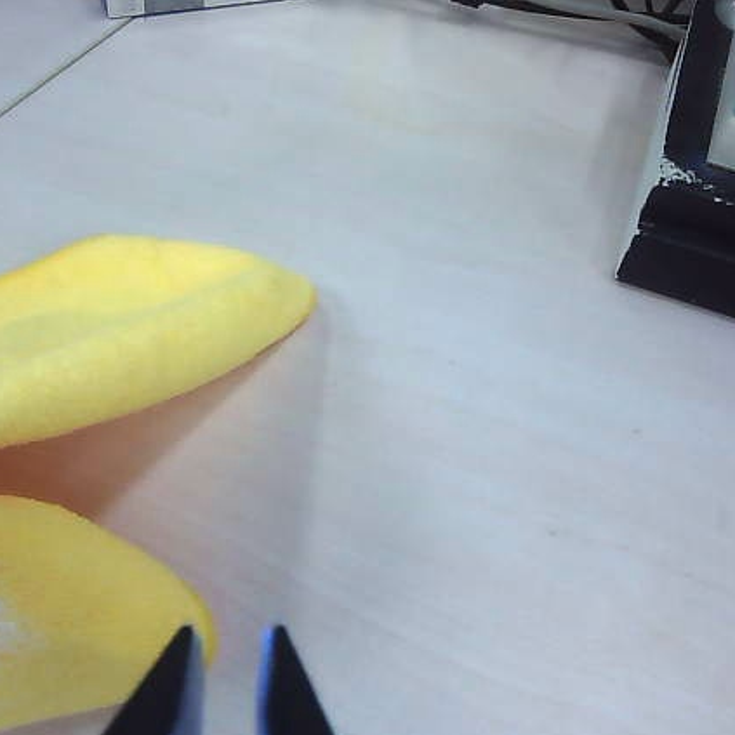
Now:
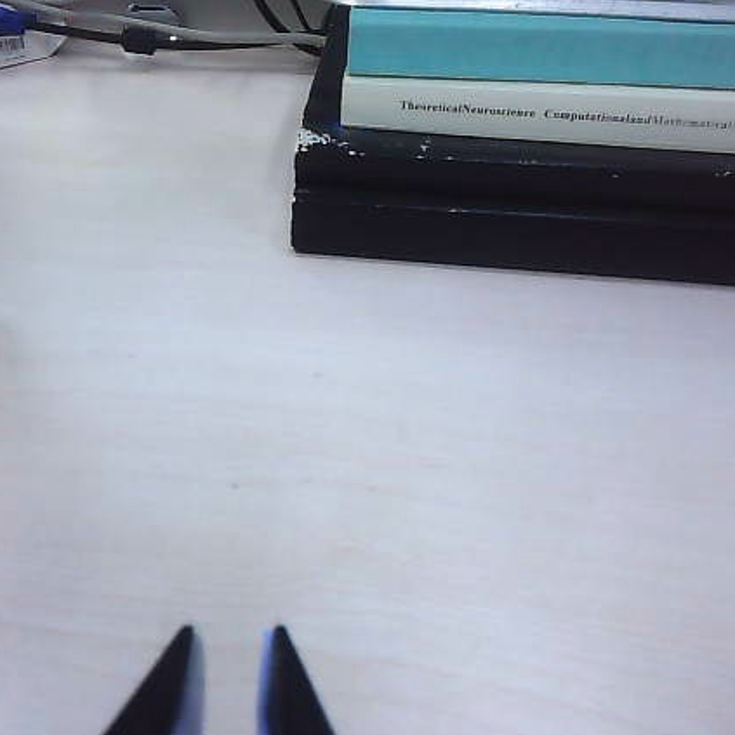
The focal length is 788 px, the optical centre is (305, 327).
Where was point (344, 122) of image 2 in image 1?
[712, 160]
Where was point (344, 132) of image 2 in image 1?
[710, 172]
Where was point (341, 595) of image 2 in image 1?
[654, 680]
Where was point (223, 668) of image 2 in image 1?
[541, 719]
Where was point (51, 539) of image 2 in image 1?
[384, 538]
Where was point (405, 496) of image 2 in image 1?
[723, 593]
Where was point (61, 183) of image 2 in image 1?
[384, 146]
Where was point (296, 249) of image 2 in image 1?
[619, 277]
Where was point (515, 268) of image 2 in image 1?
out of view
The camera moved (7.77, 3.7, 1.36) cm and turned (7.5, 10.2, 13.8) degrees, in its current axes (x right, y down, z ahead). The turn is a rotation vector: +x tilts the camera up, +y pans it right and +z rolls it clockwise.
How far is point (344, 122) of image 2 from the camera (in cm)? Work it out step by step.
Match in image 1: (712, 160)
Lens distortion: small
Corrected for the turn = (712, 160) rotated by (-7.5, -10.2, -13.8) degrees = (507, 205)
Parallax in x = 507 - 344 = 163 px
Pixels from centre = 507 - 305 = 202 px
Depth = (focal length * move right - pixels from centre * move ahead) / parallax = (788 * 7.77 - 202 * 1.36) / 163 = (6122.76 - 274.72) / 163 = 5848.04 / 163 = 35.9 cm
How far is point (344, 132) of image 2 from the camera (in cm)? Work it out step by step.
Match in image 1: (710, 172)
Lens distortion: small
Corrected for the turn = (710, 172) rotated by (-7.5, -10.2, -13.8) degrees = (509, 215)
Parallax in x = 509 - 344 = 165 px
Pixels from centre = 509 - 305 = 204 px
Depth = (focal length * move right - pixels from centre * move ahead) / parallax = (788 * 7.77 - 204 * 1.36) / 165 = (6122.76 - 277.44) / 165 = 5845.32 / 165 = 35.4 cm
